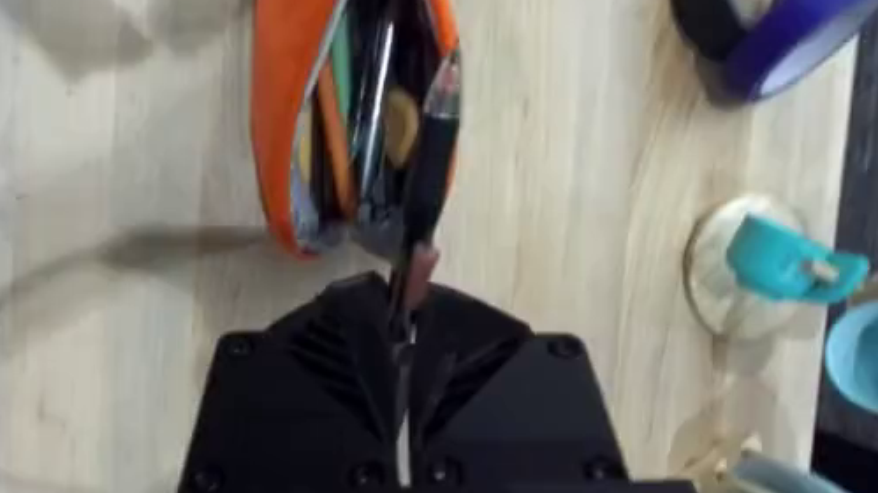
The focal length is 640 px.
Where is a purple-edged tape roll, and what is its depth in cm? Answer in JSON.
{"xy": [769, 50], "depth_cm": 37.3}
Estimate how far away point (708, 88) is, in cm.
43.8
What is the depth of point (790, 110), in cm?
45.7
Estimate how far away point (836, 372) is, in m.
0.350
